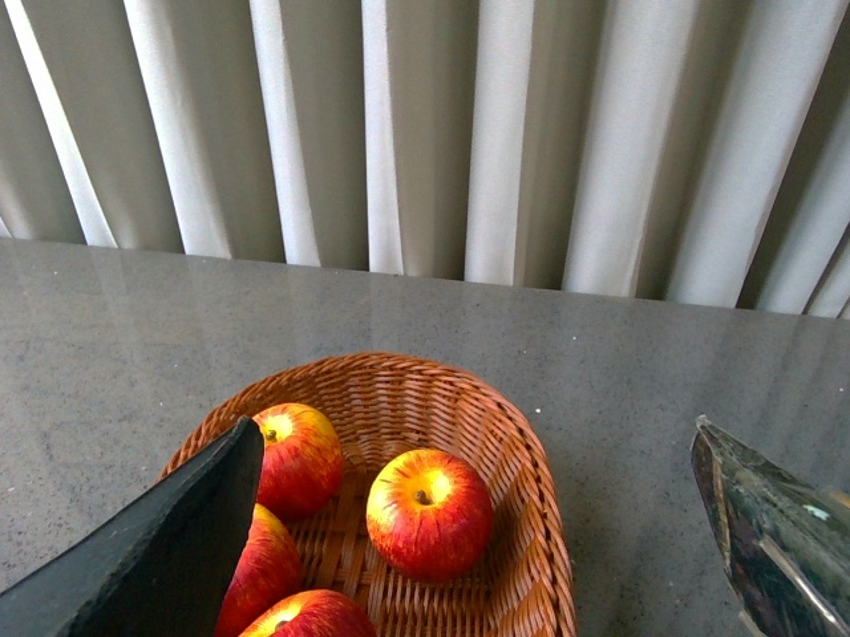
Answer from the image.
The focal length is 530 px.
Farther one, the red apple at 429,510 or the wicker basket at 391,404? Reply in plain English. Depth comparison of the red apple at 429,510 and the wicker basket at 391,404: the farther is the wicker basket.
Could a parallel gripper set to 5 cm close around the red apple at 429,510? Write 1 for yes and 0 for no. 0
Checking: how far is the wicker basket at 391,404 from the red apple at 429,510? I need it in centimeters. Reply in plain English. Going straight from the wicker basket at 391,404 to the red apple at 429,510 covers 14.4 cm.
